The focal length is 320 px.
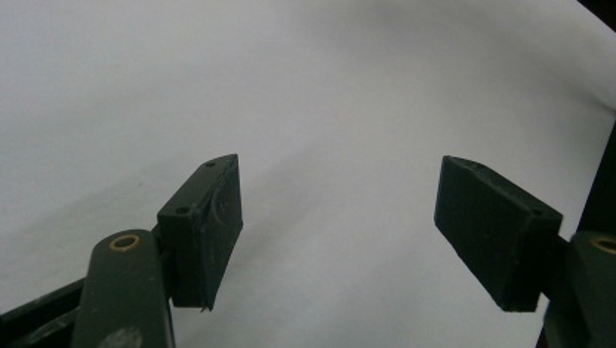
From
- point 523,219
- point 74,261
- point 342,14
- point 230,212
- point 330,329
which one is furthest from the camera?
point 342,14

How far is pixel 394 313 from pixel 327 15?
0.676 feet

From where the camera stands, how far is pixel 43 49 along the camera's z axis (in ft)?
0.489

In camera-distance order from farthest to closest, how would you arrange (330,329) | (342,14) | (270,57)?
(342,14) → (270,57) → (330,329)

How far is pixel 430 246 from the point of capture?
6.87 inches

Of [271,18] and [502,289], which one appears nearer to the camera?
[502,289]

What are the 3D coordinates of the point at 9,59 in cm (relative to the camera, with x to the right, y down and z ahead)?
(-13.4, -5.1, 14.1)

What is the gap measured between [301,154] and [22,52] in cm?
13.8

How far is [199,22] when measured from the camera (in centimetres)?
19.1

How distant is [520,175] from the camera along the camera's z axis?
0.230 metres

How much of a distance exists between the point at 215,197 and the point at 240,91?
0.373 feet

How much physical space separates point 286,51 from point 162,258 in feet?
0.556

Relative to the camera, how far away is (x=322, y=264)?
5.86 inches

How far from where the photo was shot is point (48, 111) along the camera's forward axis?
13.7cm

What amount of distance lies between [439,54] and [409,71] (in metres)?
0.049

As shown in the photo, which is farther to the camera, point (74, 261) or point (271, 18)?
point (271, 18)

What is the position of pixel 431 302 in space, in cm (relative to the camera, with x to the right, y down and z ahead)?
(6.1, 6.4, 15.9)

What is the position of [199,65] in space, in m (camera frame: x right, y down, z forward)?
(-0.060, -0.060, 0.177)

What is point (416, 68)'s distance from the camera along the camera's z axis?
0.246m

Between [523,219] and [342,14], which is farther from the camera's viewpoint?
[342,14]

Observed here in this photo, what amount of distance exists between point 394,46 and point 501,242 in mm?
209

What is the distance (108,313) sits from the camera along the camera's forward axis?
0.161ft

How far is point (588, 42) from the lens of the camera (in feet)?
1.262
